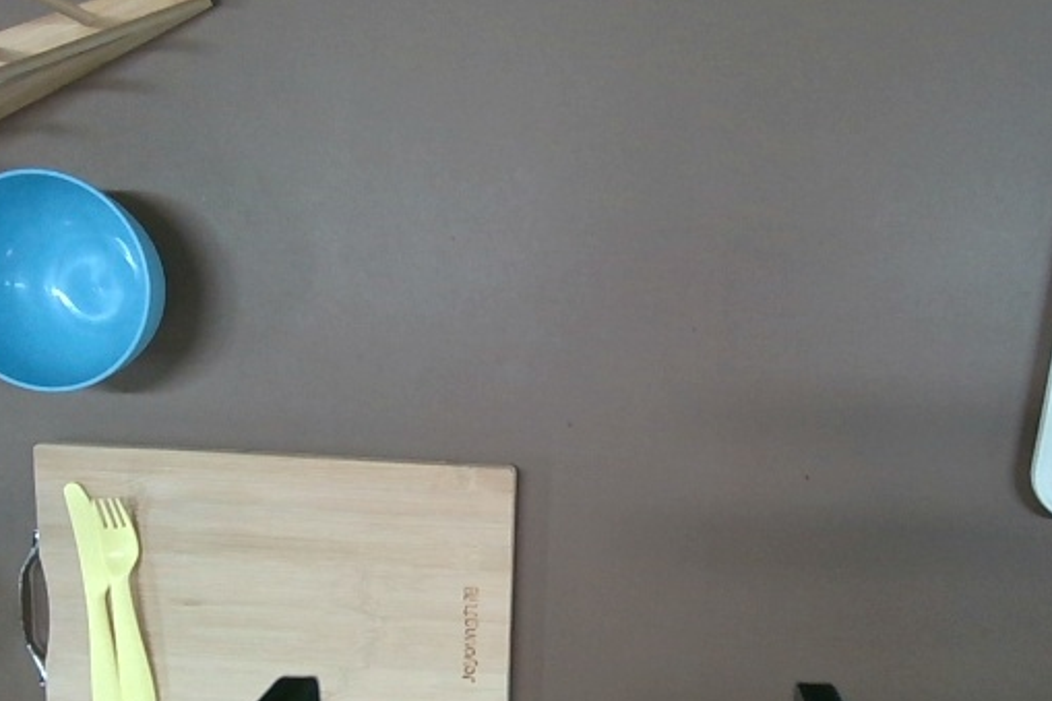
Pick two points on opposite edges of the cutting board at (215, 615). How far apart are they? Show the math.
Real span ≈ 32.4 cm
Endpoints: (50, 606), (508, 631)
Span in pixels = √((508 − 50)² + (631 − 606)²) = 459 px
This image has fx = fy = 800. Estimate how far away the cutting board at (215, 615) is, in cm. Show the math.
Depth = focal length × real span / span in pixels = 800 × 32.4 / 459 = 56.5 cm
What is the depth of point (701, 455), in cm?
55.4
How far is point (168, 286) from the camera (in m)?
0.54
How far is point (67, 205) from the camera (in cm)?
50.5
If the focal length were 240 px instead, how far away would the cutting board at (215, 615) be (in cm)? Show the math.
Depth = focal length × real span / span in pixels = 240 × 32.4 / 459 = 16.9 cm
